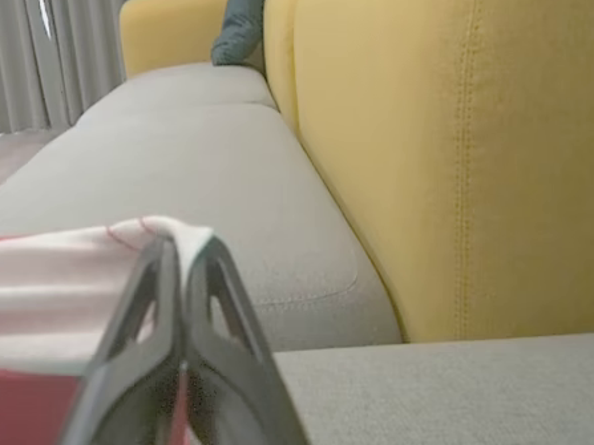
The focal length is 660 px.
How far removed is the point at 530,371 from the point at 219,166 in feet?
2.120

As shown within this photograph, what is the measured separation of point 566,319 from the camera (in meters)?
0.568

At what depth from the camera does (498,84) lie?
0.516 m

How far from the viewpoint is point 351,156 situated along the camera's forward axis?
2.844ft

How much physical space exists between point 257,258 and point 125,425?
59.8cm

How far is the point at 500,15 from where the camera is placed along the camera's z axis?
506 mm

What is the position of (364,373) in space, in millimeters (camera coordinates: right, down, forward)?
(40, 93, 420)

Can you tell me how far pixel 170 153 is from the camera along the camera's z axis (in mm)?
1069

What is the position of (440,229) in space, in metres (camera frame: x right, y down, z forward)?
(0.117, 0.005, 0.580)

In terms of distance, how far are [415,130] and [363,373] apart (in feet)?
0.806

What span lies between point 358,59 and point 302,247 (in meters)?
0.260

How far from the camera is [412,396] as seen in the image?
389 millimetres

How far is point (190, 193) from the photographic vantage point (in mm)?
849

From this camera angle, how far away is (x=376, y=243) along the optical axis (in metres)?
0.740

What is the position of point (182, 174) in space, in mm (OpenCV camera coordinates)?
(-167, -70, 944)

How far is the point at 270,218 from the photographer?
77.2cm

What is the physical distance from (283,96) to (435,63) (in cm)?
127.0
